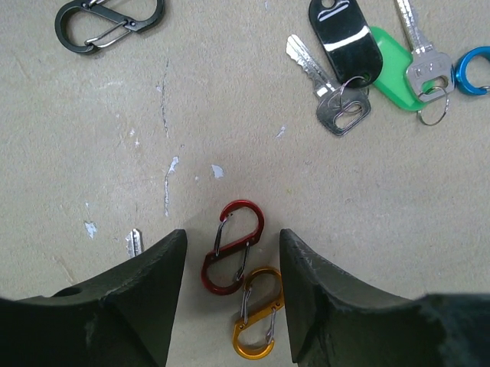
Q1. How much further along its pointing direction must the tool tip go to reach the level of the black clip at pixel <123, 22>? I need it in cm. Leave out the unit.
A1. 6.3

Q2. If the gripper were to line up with the black clip at pixel <123, 22>, would it shift left or right?
A2. left

Q3. Measure the sideways offset of the red clip at pixel <246, 242> from the jaws. I need it in cm. Leave out the unit. Count right as positive.
A3. +0.7

Q4. What's the camera's distance to the red clip at pixel <246, 242>? I need it in cm. Leave out the unit.
A4. 15.2

